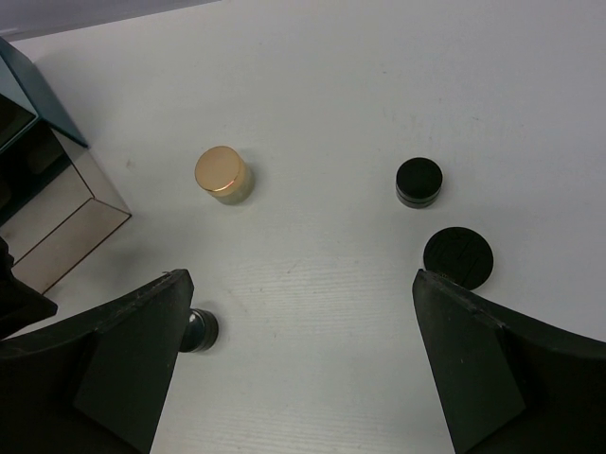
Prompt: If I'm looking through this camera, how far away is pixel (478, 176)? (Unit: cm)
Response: 38.7

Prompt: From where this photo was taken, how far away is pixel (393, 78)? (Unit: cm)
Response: 44.1

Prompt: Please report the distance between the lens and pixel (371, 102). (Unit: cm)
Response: 44.0

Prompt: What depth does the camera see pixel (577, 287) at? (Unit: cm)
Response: 33.8

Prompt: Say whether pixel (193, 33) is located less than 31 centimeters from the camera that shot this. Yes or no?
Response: No

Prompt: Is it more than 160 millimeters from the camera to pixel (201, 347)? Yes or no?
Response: Yes

